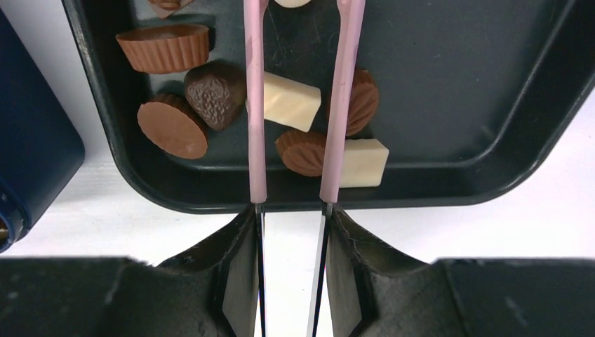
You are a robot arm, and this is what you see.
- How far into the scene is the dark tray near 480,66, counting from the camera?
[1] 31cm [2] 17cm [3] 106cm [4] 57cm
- [2] 17cm
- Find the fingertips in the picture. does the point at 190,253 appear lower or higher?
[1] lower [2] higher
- [1] lower
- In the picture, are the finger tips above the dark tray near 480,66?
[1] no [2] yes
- [1] no
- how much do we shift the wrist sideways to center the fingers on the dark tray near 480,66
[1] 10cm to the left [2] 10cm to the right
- [2] 10cm to the right
